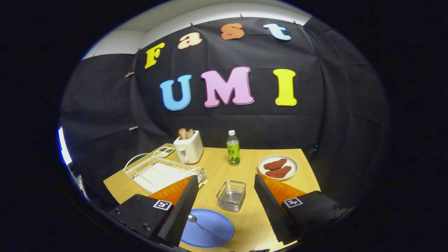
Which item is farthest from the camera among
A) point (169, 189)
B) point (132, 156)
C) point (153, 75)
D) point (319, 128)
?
point (132, 156)

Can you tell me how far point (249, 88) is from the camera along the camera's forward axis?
26.67 inches

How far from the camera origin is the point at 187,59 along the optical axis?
668 mm

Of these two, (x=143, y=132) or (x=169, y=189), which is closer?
(x=169, y=189)

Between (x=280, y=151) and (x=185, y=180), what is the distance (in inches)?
25.51

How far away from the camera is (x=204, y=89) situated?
2.384 feet

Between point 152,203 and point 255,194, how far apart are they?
394 millimetres

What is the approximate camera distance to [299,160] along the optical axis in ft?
1.672

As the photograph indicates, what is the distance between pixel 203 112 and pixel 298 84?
707 mm

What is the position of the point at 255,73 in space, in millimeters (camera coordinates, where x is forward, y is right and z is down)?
(638, 187, -428)

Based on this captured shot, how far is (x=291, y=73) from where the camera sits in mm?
592

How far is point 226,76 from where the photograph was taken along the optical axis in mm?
672

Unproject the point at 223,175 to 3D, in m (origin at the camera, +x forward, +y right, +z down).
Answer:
(0.502, -0.017, 0.242)

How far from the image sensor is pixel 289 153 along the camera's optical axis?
0.597 meters

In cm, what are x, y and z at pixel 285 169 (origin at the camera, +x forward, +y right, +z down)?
(44.8, 26.5, 19.9)

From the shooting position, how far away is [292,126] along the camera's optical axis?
2.327 ft

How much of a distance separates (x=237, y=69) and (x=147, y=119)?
36.42 inches

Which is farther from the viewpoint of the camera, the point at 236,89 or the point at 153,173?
the point at 236,89

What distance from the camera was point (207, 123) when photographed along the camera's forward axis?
2.648 feet

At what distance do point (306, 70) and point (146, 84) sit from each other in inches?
52.87

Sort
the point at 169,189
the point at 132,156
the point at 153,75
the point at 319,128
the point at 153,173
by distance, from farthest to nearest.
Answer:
the point at 132,156
the point at 153,75
the point at 319,128
the point at 153,173
the point at 169,189

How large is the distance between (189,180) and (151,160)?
0.667 meters

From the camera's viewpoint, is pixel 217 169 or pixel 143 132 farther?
pixel 143 132
